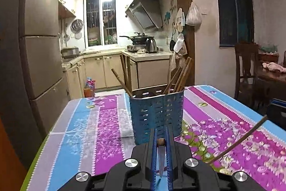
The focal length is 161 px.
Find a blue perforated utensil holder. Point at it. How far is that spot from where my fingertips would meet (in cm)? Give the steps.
Where the fingertips would meet: at (160, 130), depth ≈ 13.1 cm
Blue perforated utensil holder: at (157, 115), depth ≈ 40.7 cm
Forward = object depth - fingertip depth = 40.7 - 13.1 = 27.6 cm
Right of the fingertips ≈ -0.7 cm
Down from the fingertips ≈ 3.2 cm
Distance = sqrt(forward^2 + right^2 + down^2) = sqrt(27.6^2 + (-0.7)^2 + 3.2^2) = 27.8 cm
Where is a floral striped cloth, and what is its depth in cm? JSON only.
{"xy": [98, 136], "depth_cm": 46.8}
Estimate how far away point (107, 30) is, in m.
3.42
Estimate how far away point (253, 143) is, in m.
0.39
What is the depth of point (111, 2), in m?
3.25
